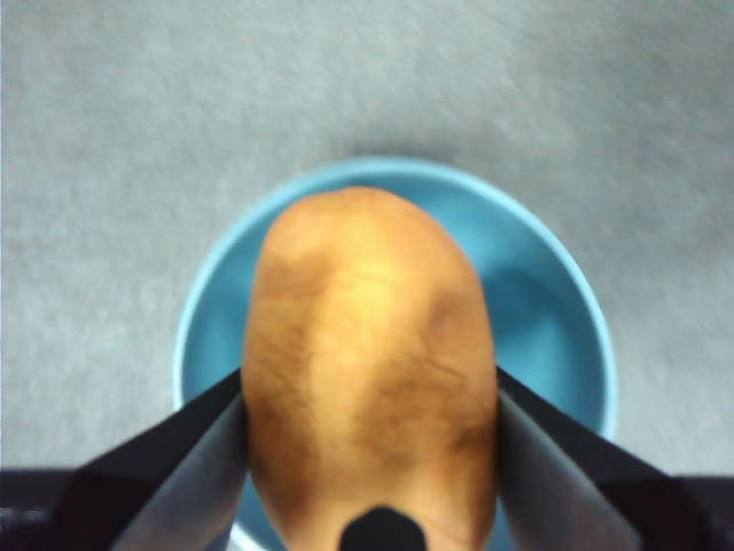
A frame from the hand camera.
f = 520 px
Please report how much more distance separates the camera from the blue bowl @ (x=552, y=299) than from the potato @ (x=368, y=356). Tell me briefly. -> Close to 6.0 cm.
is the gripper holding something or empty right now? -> It's holding something between its fingers.
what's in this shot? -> A gripper holding a brownish-orange, potato-like object above a round blue bowl on a grey surface.
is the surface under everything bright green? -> No, it's grey.
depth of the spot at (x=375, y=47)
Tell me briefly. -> About 19.7 cm.
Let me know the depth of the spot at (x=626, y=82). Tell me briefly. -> Close to 18.9 cm.
